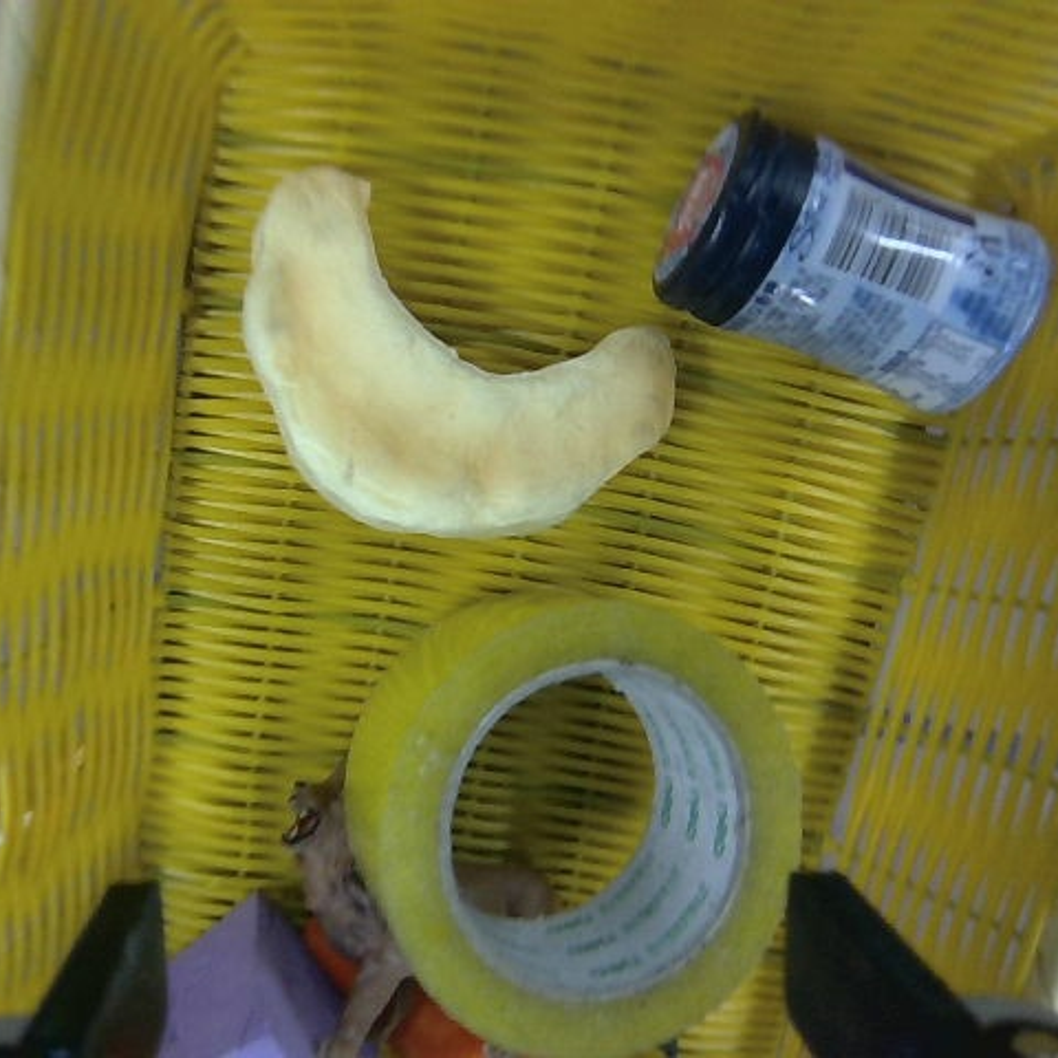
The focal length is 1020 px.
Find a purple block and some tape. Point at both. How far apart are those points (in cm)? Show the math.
Purple block: at (247, 990), depth ≈ 27.6 cm
Tape: at (600, 979), depth ≈ 25.1 cm
Gap across the image ≈ 9.1 cm
Depth gap = 27.6 − 25.1 = 2.5 cm
Straight-line distance = √(gap across the image² + depth gap²) = √(9.1² + 2.5²) = 9.4 cm
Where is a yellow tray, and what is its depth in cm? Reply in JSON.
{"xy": [170, 638], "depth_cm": 30.2}
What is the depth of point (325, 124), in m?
0.267
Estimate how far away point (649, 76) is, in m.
0.259
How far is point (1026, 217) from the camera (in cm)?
26.0
